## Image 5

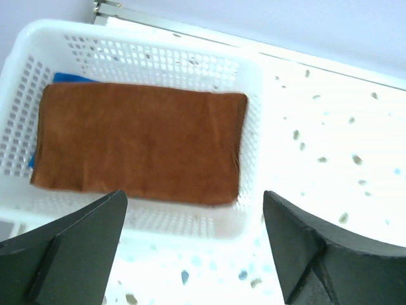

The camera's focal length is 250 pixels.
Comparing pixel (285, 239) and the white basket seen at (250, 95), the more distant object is the white basket seen at (250, 95).
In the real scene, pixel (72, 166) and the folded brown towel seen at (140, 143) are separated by 9.9 cm, point to point.
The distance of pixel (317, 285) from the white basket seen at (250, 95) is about 30.1 cm.
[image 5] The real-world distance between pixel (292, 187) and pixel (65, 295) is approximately 37.4 cm.
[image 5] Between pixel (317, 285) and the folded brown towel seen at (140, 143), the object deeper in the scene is the folded brown towel seen at (140, 143).
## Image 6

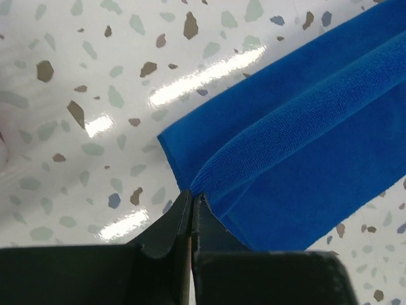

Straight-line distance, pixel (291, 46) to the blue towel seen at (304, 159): 12.2 cm.
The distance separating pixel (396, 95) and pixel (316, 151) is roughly 11.8 cm.
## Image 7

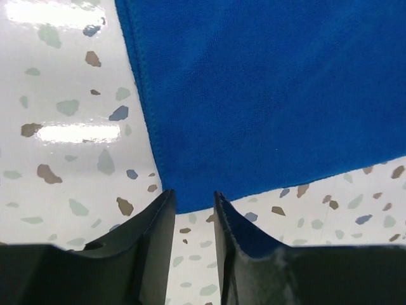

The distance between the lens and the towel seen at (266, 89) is 19.1 cm.
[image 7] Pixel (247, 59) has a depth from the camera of 18.0 cm.
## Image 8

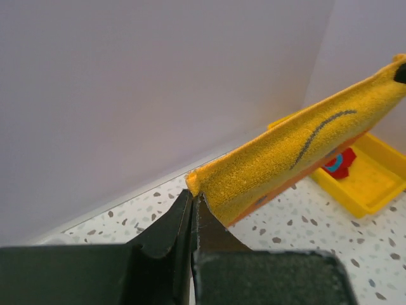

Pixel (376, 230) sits 60.5 cm from the camera.
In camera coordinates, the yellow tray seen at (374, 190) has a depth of 68.5 cm.
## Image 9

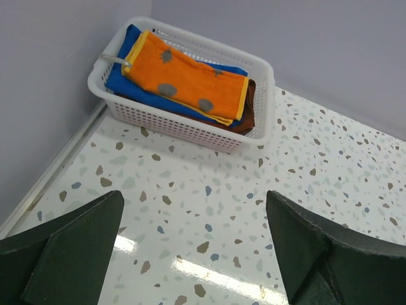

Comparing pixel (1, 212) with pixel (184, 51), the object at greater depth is pixel (184, 51).
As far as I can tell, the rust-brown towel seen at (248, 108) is 52.9 cm from the camera.
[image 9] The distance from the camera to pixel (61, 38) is 38.1 cm.
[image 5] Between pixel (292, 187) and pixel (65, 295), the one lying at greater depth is pixel (292, 187).
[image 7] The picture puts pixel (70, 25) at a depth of 15.6 cm.
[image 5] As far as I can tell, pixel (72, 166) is 34.3 cm from the camera.
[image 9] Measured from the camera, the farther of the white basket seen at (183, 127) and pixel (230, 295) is the white basket seen at (183, 127).
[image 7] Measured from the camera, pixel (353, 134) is 22.2 cm away.
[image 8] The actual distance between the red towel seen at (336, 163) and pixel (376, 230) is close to 19.0 cm.
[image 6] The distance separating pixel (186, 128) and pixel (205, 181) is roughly 11.3 cm.
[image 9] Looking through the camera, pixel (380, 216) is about 57.4 cm away.
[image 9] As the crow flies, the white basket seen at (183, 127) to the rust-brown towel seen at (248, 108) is 15.2 cm.
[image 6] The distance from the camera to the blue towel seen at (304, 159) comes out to 27.3 cm.
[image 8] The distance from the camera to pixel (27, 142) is 46.2 cm.
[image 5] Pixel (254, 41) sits 46.0 cm from the camera.
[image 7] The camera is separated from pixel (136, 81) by 17.3 cm.
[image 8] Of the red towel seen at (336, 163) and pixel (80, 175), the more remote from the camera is the red towel seen at (336, 163).
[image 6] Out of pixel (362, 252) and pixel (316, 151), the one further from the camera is pixel (362, 252).
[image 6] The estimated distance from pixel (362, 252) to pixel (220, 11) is 33.5 cm.
